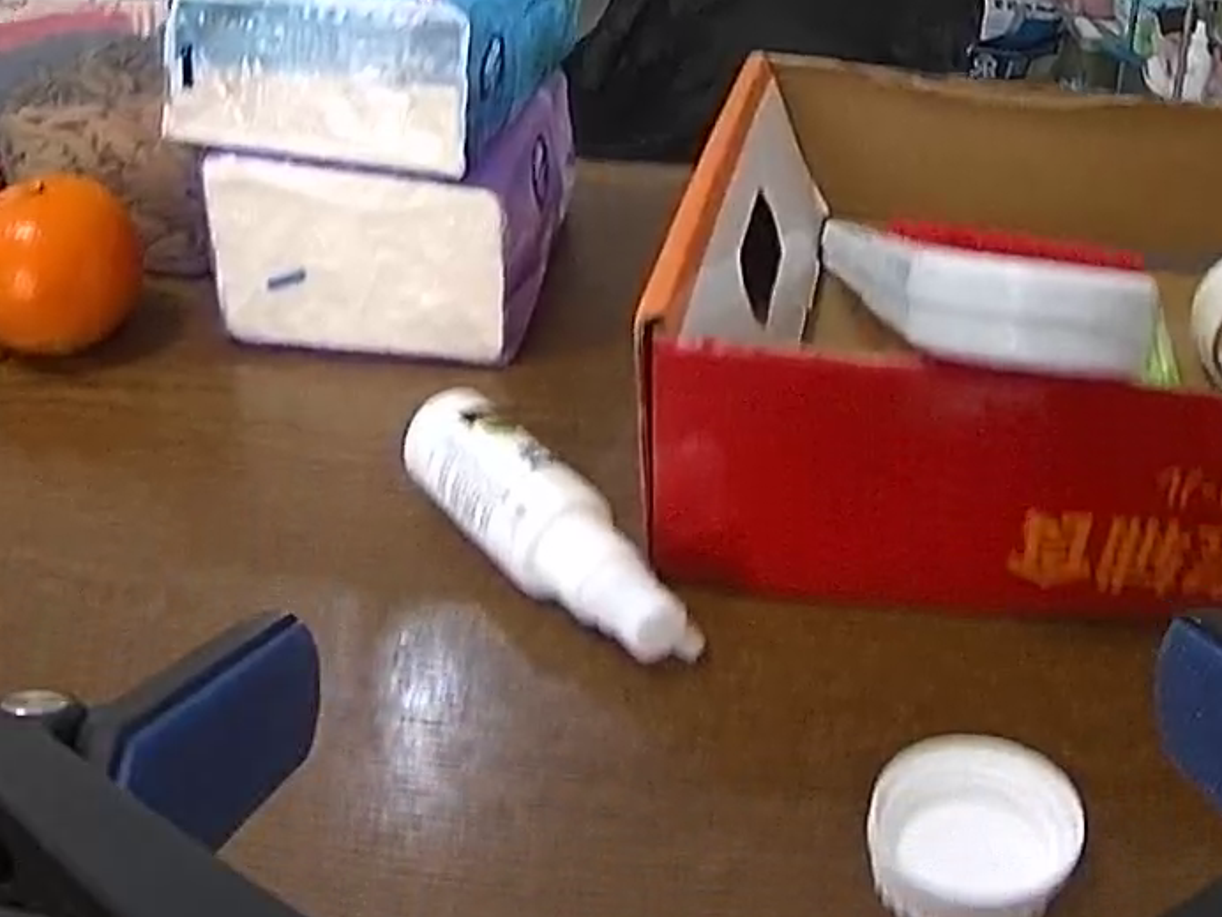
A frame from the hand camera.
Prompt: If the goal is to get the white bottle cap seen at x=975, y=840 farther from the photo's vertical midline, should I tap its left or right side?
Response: Left.

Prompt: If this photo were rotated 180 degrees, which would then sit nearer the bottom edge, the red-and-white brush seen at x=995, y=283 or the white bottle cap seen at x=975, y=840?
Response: The red-and-white brush.

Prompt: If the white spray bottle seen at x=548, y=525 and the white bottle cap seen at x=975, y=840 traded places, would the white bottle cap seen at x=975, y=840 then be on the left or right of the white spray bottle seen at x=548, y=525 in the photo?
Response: Left.

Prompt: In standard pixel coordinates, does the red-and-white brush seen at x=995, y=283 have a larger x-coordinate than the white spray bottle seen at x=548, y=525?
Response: Yes.

